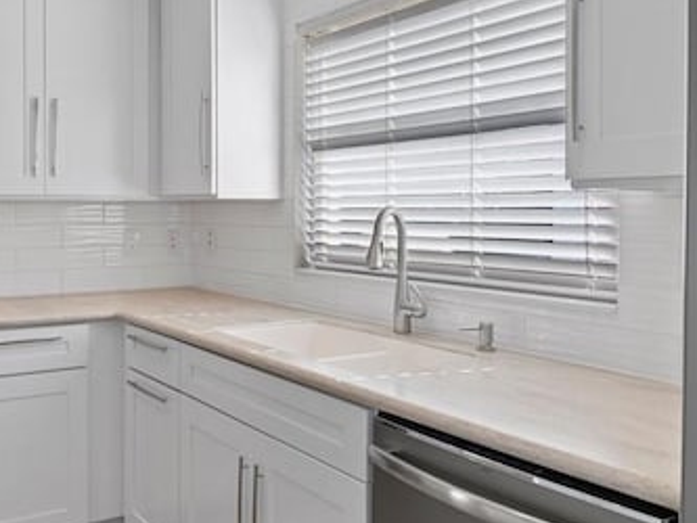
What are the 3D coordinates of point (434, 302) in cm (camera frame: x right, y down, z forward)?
(25, 12, 240)

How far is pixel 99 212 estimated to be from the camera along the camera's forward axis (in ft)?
11.1

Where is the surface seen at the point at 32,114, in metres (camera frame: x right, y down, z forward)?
(-1.29, -0.60, 2.92)

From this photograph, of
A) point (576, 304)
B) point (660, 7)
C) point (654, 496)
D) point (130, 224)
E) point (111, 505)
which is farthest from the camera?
point (130, 224)

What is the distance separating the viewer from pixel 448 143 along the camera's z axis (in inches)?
94.1

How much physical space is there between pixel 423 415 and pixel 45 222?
2.36m

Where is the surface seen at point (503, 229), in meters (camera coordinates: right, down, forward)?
(0.43, -0.09, 2.24)

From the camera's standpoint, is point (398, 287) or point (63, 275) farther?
point (63, 275)

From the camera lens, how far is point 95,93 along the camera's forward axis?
3.10m

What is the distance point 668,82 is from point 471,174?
95 centimetres

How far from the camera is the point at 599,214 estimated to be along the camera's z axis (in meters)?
1.99

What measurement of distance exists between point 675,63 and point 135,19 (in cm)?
245

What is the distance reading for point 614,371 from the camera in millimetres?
1929

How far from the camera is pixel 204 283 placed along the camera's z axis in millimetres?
3605

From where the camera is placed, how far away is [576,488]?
1247mm

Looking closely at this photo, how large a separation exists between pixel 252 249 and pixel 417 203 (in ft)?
3.23

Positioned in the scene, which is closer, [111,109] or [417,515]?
[417,515]

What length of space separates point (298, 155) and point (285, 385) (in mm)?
1334

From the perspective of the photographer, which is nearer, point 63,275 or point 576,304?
point 576,304

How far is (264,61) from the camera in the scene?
3011 mm

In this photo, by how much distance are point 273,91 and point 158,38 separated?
2.16 ft

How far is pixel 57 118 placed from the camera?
2992 mm

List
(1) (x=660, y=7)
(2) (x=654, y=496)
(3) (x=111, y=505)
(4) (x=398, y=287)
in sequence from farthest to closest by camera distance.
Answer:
1. (3) (x=111, y=505)
2. (4) (x=398, y=287)
3. (1) (x=660, y=7)
4. (2) (x=654, y=496)
